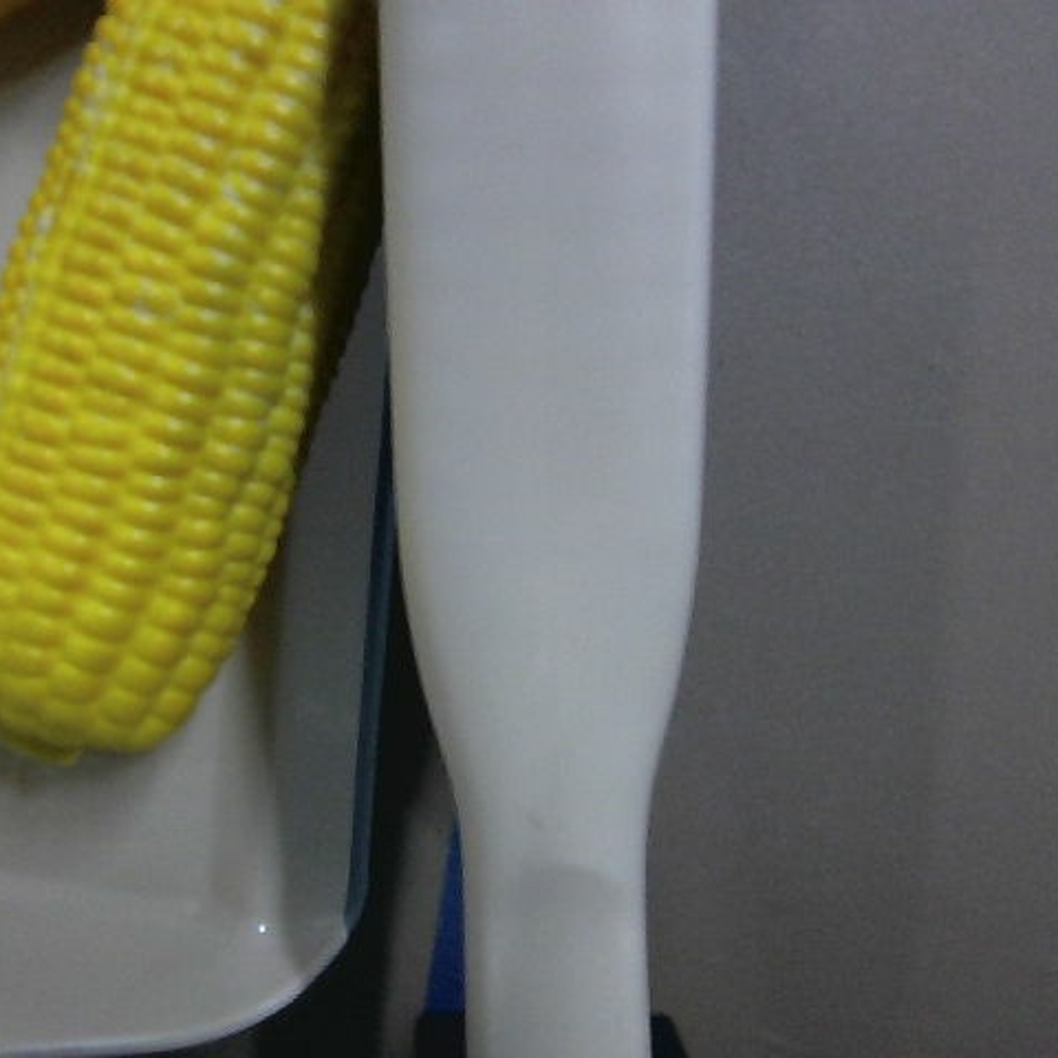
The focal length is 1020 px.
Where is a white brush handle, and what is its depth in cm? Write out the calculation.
Position in the image: (549, 441)
Endpoints: (400, 529), (699, 529)
Span in pixels = 699 − 400 = 299 px
Actual span ≈ 3.7 cm
Depth = focal length × actual span ÷ span in pixels = 1020 × 3.7 ÷ 299 = 12.6 cm
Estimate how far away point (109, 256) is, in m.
0.153
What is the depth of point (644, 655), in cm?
12.4
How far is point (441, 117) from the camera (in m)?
0.119
